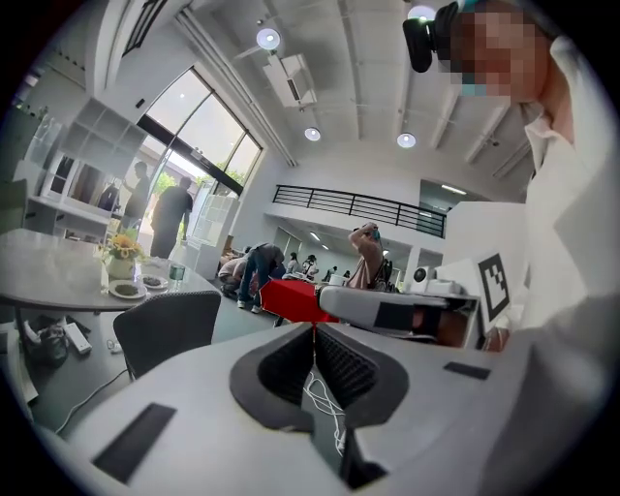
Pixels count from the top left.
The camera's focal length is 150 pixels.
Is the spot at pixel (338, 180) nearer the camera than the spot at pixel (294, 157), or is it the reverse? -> the spot at pixel (338, 180)
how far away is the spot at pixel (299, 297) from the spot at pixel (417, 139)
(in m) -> 6.82 m
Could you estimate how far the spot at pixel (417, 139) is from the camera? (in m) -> 4.11 m
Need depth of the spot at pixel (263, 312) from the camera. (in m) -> 2.34 m
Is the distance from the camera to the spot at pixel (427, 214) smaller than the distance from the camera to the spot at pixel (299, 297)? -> no
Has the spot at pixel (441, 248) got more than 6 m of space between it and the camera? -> no
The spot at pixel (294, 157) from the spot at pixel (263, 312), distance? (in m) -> 6.30 m
